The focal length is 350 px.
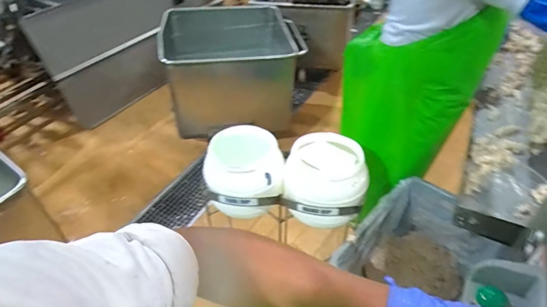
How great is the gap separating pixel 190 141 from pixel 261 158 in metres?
1.371

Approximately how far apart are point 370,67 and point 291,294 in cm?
109.4

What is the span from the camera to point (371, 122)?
4.504 feet

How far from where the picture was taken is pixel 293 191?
3.777 ft

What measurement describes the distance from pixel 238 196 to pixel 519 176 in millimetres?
885

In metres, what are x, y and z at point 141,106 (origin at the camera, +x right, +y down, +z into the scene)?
(-0.990, -0.355, 2.669)

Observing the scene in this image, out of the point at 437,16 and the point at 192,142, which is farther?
the point at 192,142

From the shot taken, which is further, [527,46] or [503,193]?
[527,46]

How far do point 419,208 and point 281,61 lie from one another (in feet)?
3.421

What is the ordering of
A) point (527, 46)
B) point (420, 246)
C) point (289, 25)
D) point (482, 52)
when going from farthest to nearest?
point (289, 25) > point (527, 46) > point (420, 246) > point (482, 52)

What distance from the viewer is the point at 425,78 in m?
1.148

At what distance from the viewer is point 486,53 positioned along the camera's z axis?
3.436 ft

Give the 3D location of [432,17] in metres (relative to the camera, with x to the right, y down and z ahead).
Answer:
(0.478, -0.410, 1.066)

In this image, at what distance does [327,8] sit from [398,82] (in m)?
1.624

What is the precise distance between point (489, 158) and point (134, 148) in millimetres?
2206

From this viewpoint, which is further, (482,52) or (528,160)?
(528,160)

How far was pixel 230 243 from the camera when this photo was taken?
354 millimetres

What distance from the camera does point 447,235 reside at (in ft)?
4.347

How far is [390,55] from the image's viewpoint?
1186 millimetres

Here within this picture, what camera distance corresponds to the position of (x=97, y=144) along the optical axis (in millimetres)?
2529

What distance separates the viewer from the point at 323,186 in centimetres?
110.8

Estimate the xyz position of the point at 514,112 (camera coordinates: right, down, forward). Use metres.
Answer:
(0.912, -0.154, 1.343)

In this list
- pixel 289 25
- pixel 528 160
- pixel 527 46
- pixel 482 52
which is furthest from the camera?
pixel 289 25
